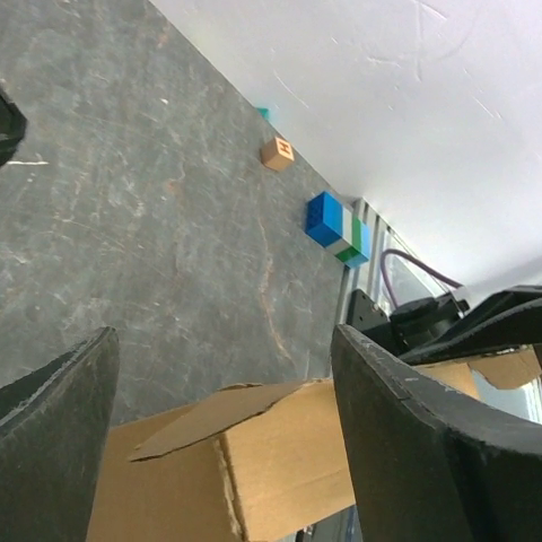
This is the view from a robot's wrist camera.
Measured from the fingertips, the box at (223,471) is 7.7 cm away.
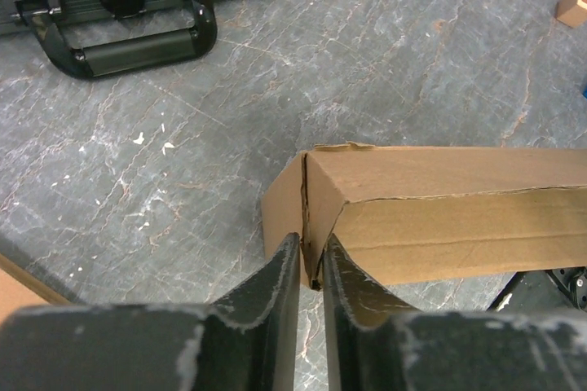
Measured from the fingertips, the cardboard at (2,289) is 24.3 cm away.
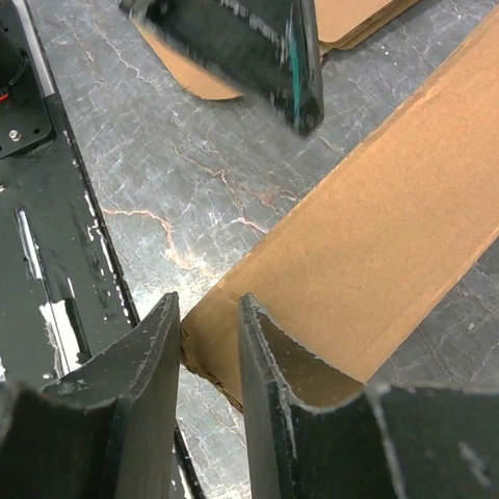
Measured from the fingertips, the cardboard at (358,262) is 5.3 cm away.
